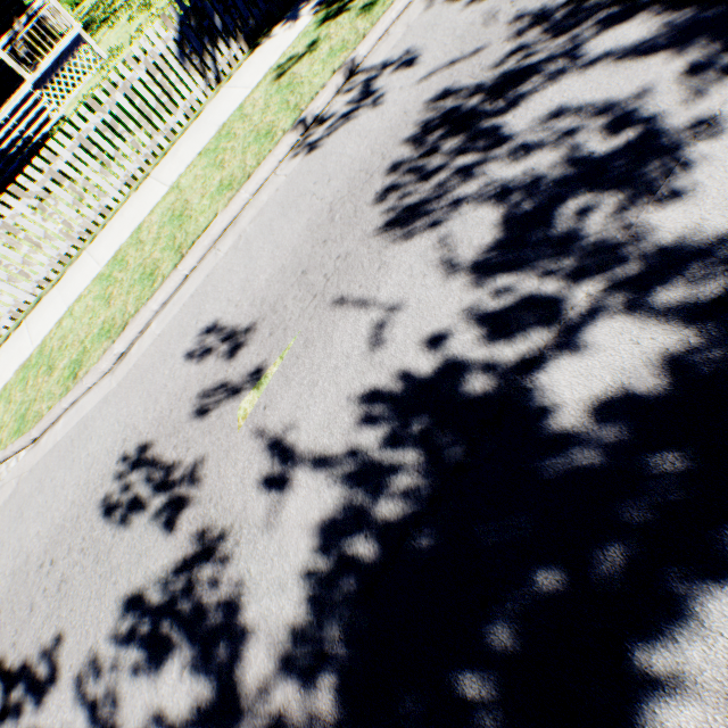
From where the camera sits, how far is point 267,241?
176 inches

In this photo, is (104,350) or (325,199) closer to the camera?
(325,199)

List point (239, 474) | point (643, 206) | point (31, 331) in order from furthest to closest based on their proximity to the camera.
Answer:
point (31, 331) > point (239, 474) > point (643, 206)

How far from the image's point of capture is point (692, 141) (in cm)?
263

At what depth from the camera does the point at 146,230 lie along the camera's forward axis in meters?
5.87

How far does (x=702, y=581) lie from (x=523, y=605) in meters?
0.83

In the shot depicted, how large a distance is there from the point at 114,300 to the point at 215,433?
10.8ft

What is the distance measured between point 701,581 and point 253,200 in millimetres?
5613

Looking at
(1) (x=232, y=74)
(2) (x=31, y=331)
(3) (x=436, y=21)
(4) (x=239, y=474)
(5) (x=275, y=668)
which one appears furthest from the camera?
(1) (x=232, y=74)

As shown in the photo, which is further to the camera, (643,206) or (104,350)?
(104,350)

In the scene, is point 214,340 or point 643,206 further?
point 214,340

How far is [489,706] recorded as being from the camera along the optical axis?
6.22 feet

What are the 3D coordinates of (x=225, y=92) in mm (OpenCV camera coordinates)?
(-2581, -5066, 6797)

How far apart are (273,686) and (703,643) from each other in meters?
2.41

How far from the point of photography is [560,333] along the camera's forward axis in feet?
8.16

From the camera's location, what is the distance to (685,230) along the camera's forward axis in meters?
2.41

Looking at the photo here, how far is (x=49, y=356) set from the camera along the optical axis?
18.2 feet

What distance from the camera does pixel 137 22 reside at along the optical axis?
14.2 meters

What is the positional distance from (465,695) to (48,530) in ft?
14.9

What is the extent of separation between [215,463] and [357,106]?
475 cm

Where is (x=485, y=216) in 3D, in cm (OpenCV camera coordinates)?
(105, -128, 317)

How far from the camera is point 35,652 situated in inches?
134

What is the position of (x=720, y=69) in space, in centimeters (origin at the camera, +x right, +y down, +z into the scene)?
(270, -223, 276)
